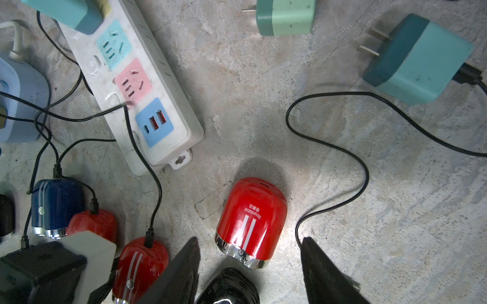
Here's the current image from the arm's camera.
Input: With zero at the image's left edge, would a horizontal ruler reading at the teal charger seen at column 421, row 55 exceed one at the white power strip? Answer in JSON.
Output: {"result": "yes"}
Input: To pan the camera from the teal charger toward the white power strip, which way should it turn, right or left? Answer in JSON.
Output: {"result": "left"}
